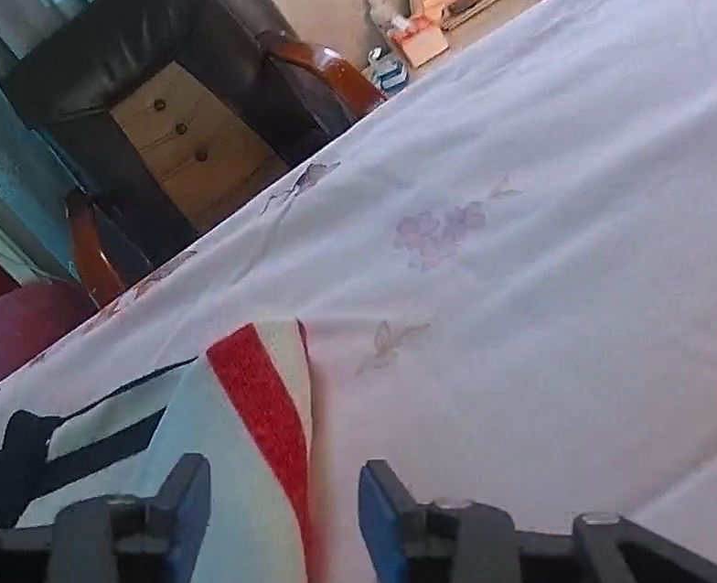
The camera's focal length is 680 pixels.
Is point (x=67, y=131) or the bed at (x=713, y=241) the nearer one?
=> the bed at (x=713, y=241)
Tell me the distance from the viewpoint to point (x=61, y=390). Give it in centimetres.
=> 33.6 centimetres
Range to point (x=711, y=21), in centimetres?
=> 26.1 centimetres
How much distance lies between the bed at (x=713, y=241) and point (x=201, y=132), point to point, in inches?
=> 45.3 inches
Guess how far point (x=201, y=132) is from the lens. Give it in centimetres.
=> 122.7 centimetres
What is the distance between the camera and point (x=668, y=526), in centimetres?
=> 13.8 centimetres
